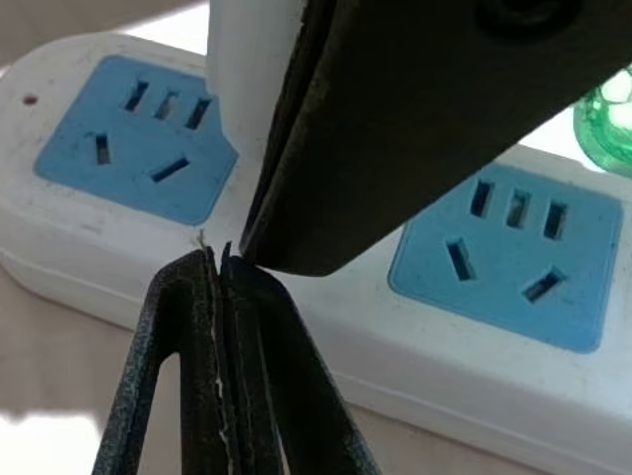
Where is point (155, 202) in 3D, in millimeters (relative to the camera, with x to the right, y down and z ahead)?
(-30, -7, 162)

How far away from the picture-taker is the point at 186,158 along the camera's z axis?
0.549ft

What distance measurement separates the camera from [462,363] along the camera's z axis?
0.493 feet

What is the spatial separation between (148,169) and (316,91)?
0.261 feet

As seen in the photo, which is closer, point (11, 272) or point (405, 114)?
point (405, 114)

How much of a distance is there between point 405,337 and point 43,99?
8.6 centimetres

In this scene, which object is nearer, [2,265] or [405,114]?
[405,114]

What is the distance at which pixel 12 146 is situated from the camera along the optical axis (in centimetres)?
16.7

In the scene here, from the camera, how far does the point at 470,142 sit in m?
0.095

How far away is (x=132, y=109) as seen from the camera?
175 mm

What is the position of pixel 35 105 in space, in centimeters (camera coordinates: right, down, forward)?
(-5.7, -2.7, 17.3)

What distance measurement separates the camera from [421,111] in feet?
0.299

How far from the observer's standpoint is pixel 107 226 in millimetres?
159

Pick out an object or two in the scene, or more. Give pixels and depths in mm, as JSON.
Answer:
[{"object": "power strip", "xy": [619, 406], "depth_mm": 146}]

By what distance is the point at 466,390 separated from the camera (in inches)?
6.08

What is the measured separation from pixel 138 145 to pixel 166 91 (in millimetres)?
14

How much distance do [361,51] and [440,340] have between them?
0.078 meters
